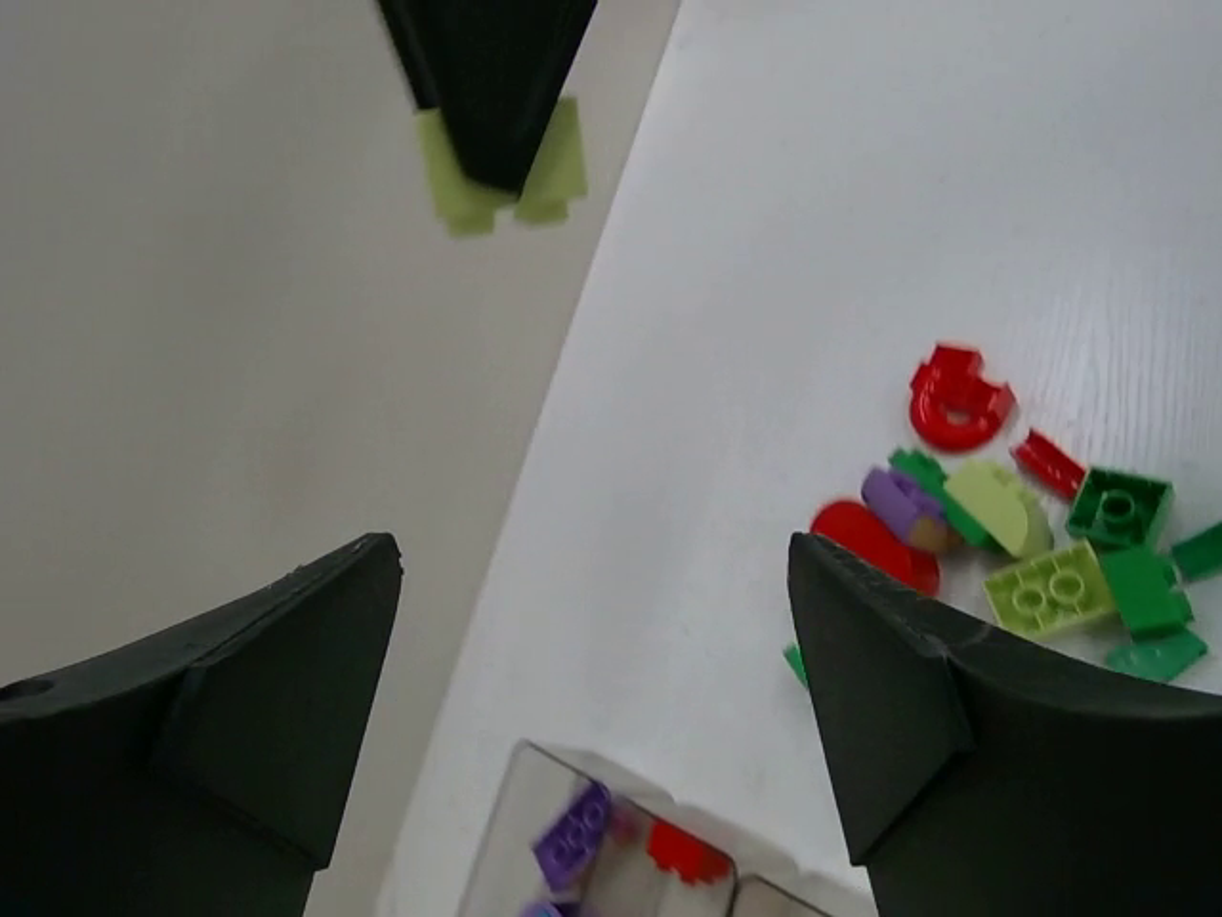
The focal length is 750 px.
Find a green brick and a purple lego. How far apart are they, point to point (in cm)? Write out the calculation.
Green brick: pixel (1051, 593), depth ~ 32.4 cm
Purple lego: pixel (566, 849), depth ~ 42.7 cm
Difference in the image plane ~ 27.4 cm
Depth difference = 42.7 - 32.4 = 10.3 cm
Total distance = sqrt(difference in the image plane**2 + depth difference**2) = sqrt(27.4**2 + 10.3**2) = 29.3 cm
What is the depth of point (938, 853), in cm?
8.1
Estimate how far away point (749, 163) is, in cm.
57.3
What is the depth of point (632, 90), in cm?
67.6
